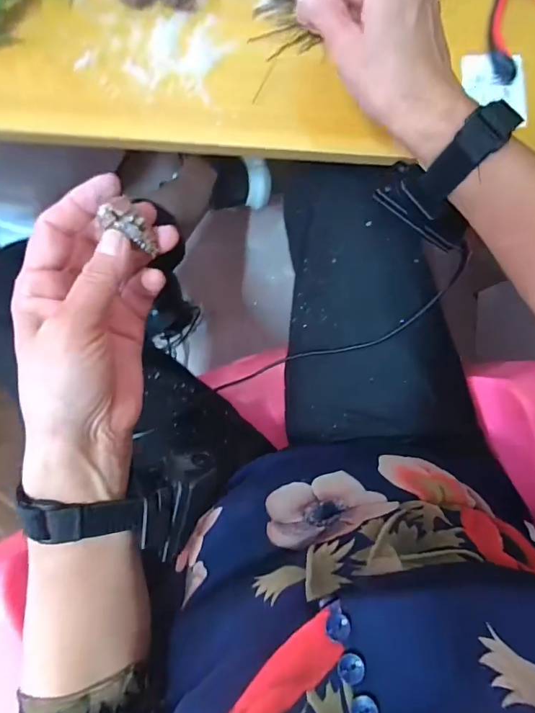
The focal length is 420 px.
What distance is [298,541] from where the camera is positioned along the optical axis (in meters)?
0.29

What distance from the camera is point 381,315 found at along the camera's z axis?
1.293 feet

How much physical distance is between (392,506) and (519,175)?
22.7cm

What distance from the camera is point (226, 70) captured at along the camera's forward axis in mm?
325

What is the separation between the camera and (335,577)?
251 millimetres

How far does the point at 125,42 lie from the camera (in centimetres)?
32.4

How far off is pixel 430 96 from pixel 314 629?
0.949 ft

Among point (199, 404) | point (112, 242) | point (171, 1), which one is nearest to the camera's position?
point (112, 242)

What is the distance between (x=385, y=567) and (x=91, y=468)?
18.0 cm

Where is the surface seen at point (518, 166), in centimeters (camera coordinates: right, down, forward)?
(14.2, -10.7, 22.5)

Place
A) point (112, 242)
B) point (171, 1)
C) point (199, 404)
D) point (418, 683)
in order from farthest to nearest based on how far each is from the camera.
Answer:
point (199, 404), point (171, 1), point (112, 242), point (418, 683)

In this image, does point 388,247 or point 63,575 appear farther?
point 388,247

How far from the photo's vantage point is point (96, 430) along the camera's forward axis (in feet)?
0.75

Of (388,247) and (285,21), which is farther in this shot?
(388,247)

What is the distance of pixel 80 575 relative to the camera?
0.812ft

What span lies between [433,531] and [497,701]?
0.10 m

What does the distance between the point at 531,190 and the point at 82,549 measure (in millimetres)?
323

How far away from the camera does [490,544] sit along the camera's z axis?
0.867ft

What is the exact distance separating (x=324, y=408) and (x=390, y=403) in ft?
0.21

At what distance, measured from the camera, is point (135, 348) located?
0.27m

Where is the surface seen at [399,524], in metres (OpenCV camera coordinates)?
(0.087, 0.111, 0.269)

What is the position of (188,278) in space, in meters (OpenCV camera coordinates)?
(-0.154, -0.155, 0.846)

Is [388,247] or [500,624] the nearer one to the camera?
[500,624]
